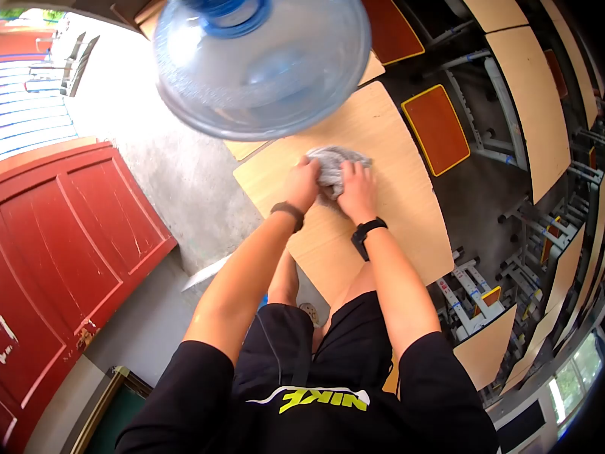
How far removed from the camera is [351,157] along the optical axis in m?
0.534

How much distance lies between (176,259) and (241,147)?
1.357 m

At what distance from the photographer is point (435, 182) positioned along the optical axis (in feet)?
4.375

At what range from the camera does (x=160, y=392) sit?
0.163 meters

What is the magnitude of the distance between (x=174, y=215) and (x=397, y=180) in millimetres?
1436

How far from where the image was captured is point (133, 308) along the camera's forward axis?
1017 millimetres

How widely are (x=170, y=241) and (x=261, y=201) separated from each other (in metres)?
1.179

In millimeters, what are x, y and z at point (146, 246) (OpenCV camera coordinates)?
(-979, 127, 1224)

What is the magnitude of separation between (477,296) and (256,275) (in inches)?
56.36

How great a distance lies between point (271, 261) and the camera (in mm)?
377

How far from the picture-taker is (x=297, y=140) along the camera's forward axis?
1.791ft

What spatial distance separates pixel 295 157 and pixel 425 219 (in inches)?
15.99

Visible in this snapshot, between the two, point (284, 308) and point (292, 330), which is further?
point (284, 308)

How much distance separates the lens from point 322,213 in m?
0.629

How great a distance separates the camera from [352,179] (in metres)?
0.506

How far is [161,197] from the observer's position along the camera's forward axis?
138.4 cm

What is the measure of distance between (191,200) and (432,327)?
1479 millimetres

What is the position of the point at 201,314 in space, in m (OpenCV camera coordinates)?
(-0.130, 0.115, 0.268)

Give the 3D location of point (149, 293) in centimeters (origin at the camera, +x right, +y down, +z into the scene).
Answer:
(-96.1, 43.5, 119.6)
